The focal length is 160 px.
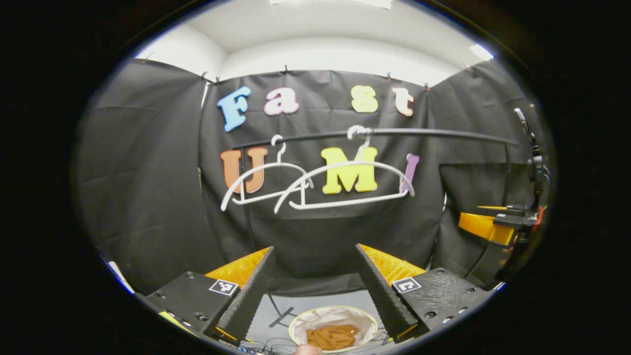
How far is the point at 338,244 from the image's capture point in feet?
2.837

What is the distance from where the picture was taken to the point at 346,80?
2.666 ft

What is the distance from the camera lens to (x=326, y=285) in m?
0.885

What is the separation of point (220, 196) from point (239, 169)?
0.755ft

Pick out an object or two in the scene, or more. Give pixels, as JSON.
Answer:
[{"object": "crumpled orange garment", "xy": [333, 337]}, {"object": "round laundry hamper", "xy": [365, 321]}, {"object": "grey floor", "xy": [315, 301]}, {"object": "dark rail", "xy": [434, 132]}]

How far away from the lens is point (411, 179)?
0.848 meters

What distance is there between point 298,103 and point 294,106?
0.034m

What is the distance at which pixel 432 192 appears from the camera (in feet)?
2.645

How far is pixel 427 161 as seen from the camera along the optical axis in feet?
2.632

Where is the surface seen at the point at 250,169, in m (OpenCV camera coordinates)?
(-0.384, -0.076, 0.861)

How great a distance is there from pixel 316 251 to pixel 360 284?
1.715 feet

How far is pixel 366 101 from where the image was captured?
82.7 centimetres

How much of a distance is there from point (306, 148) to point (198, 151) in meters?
0.716

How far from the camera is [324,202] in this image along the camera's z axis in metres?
0.887

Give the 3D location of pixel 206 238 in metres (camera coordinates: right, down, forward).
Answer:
(-0.713, 0.426, 0.783)
